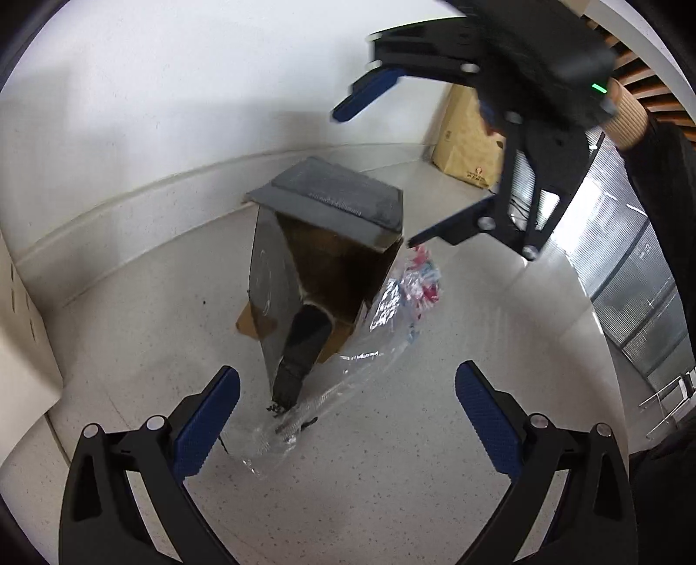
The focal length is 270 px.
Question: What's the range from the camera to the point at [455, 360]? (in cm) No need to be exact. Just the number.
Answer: 19

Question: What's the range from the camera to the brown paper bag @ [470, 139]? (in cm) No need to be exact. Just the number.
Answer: 63

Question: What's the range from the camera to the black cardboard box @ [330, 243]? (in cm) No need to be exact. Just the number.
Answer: 10

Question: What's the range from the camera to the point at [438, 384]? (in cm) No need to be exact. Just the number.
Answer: 17

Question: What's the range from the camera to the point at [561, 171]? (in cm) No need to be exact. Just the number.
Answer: 10

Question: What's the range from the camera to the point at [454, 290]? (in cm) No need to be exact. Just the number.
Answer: 26

